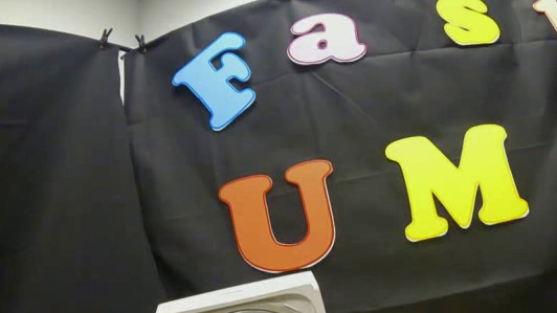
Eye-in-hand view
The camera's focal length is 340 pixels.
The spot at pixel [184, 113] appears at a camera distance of 39.4 in.
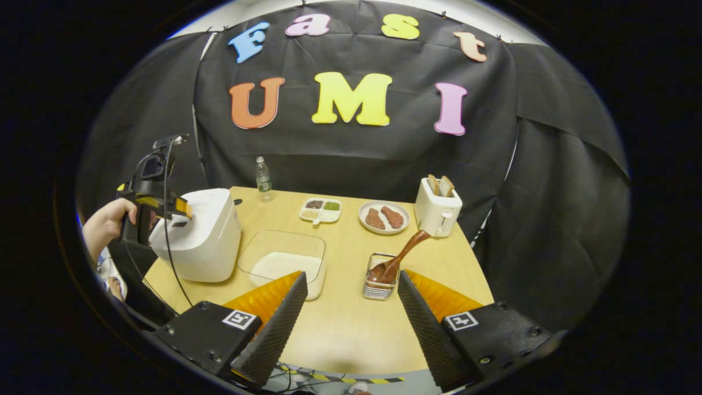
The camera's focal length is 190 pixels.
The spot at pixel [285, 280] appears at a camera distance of 4.7 in.
